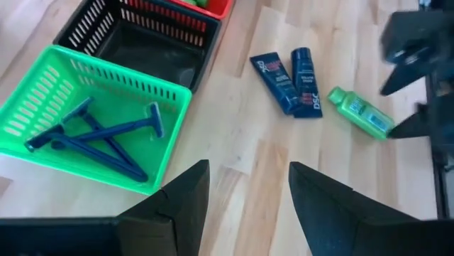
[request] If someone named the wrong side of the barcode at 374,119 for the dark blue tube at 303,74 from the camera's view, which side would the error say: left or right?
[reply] right
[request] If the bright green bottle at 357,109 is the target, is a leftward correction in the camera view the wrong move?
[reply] yes
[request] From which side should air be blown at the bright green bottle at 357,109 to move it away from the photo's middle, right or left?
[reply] left
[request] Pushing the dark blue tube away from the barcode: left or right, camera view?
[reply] left
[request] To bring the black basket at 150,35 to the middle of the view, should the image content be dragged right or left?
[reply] right
